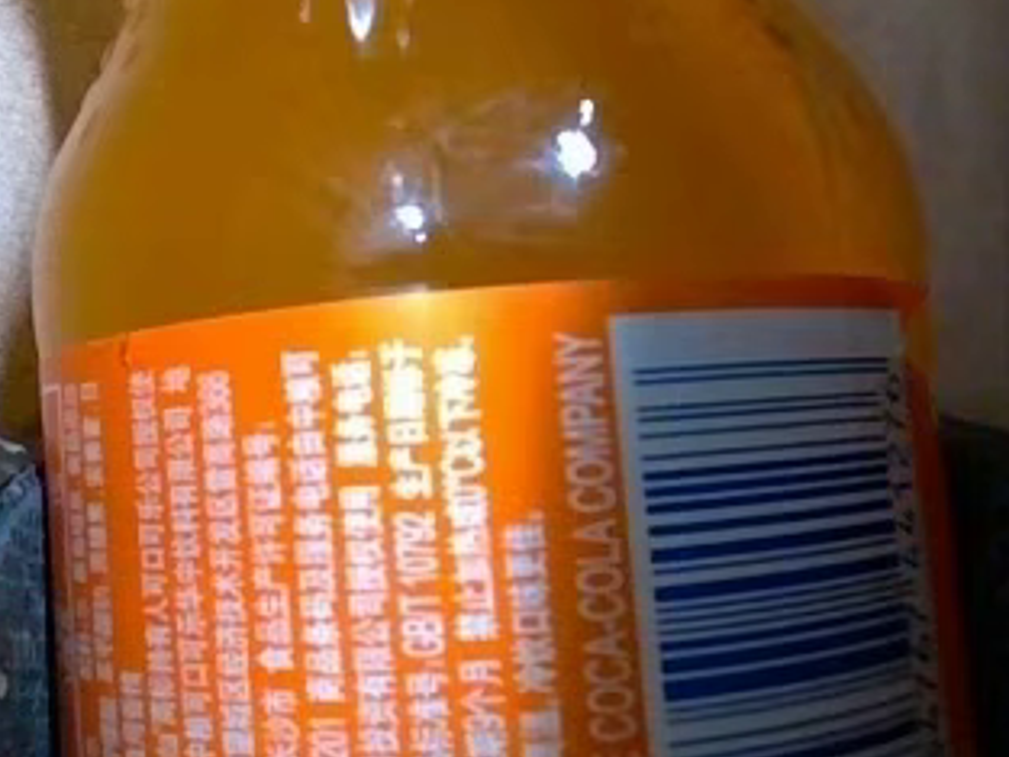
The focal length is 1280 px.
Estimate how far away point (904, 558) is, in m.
0.071
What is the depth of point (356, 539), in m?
0.066
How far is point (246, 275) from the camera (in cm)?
7.0
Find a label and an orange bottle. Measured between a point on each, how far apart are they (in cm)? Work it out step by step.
Label: at (510, 629), depth ≈ 6.4 cm
Orange bottle: at (475, 185), depth ≈ 6.9 cm
Offset across the image ≈ 2.3 cm
Depth offset = 6.9 − 6.4 = 0.5 cm
Distance = √(offset across the image² + depth offset²) = √(2.3² + 0.5²) = 2.4 cm
